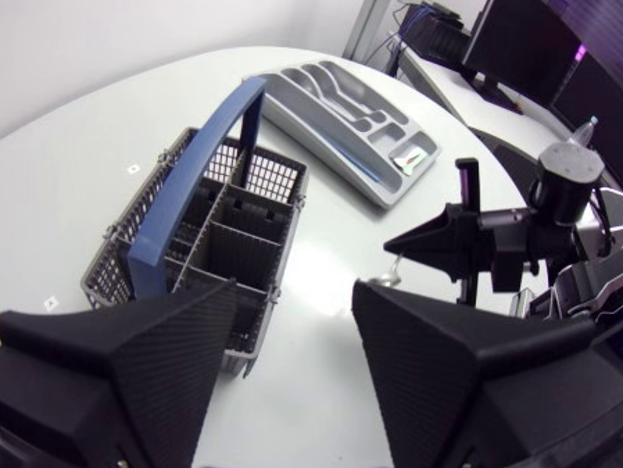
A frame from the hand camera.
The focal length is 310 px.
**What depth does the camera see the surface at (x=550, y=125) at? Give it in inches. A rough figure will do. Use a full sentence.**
The camera is separated from the surface at (x=550, y=125) by 55 in.

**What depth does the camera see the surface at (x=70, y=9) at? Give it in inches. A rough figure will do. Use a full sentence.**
The camera is separated from the surface at (x=70, y=9) by 13 in.

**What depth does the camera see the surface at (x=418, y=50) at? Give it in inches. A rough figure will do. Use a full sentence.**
The camera is separated from the surface at (x=418, y=50) by 45 in.

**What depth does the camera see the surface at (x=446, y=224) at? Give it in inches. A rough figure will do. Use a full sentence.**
The camera is separated from the surface at (x=446, y=224) by 12 in.

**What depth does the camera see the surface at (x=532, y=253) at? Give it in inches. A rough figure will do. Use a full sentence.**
The camera is separated from the surface at (x=532, y=253) by 10 in.

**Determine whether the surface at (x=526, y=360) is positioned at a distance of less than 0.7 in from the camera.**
nope

